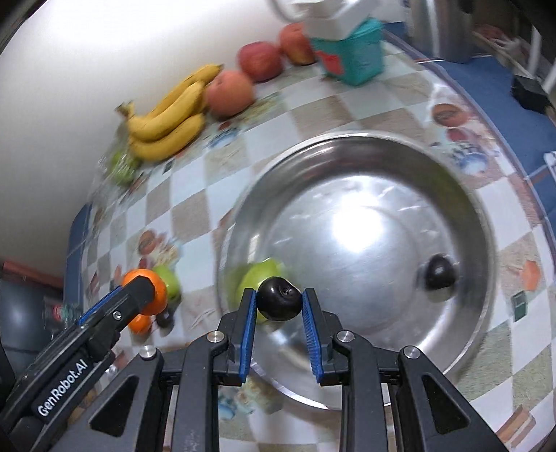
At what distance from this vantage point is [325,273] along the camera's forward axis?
183 millimetres

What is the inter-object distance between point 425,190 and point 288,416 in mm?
237

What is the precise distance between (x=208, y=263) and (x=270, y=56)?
0.309 m

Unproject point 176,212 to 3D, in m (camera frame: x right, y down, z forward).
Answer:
(-0.138, -0.020, 0.280)

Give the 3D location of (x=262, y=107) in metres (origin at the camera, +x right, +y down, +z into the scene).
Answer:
(-0.022, -0.168, 0.283)

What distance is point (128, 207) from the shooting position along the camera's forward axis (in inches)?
13.64

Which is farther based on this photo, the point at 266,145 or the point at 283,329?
the point at 266,145

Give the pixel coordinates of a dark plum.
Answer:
(279, 303)

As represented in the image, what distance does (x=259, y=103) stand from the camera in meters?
0.289

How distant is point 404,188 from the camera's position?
173mm

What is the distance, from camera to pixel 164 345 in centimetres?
22.6

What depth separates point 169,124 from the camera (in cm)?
29.2

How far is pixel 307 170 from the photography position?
0.204 meters

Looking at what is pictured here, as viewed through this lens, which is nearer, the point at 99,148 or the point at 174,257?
the point at 174,257

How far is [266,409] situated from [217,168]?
28.0 centimetres

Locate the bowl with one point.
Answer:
(470, 213)

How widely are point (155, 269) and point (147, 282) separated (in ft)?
0.437

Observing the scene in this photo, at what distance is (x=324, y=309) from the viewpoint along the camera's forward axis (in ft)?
0.567

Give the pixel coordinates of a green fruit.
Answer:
(260, 274)

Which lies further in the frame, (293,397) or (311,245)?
(311,245)
